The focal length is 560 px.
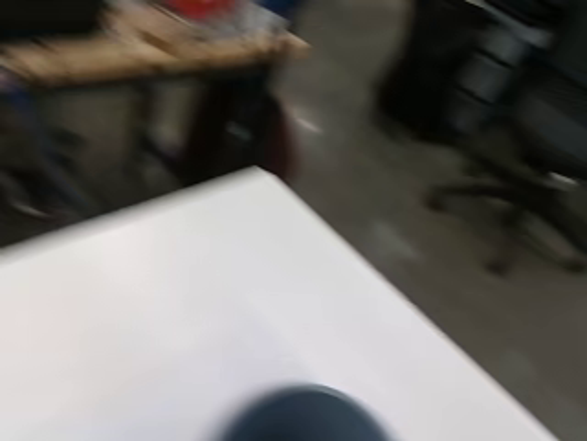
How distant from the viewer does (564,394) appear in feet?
5.436

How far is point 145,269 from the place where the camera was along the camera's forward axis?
1.823 ft

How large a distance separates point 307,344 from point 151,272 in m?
0.169

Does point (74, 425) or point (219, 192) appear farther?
point (219, 192)

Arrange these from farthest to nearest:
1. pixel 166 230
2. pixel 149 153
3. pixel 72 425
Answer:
pixel 149 153 → pixel 166 230 → pixel 72 425

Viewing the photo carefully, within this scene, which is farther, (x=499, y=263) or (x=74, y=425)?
(x=499, y=263)

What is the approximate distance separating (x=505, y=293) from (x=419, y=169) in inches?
25.76

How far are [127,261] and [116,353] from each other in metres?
0.105

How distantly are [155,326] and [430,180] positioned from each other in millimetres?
1923

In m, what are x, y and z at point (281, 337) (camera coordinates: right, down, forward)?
(-0.014, 0.113, 0.539)

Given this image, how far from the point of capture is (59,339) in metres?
0.478

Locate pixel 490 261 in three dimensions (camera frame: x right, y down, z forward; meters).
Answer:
(0.700, 0.149, 2.014)

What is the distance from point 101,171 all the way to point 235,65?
83.4cm

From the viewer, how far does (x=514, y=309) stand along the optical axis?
1864 millimetres

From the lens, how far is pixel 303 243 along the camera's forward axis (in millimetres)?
644

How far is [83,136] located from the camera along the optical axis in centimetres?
188.1

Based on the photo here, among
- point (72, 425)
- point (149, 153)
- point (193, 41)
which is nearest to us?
point (72, 425)

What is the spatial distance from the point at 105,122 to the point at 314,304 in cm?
160.9

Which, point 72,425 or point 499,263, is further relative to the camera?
point 499,263

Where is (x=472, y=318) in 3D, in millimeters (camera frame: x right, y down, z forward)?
(560, 313, 1779)

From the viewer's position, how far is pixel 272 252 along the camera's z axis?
2.035 ft

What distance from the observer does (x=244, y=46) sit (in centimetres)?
113.0

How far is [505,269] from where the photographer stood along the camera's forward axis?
1.997 m
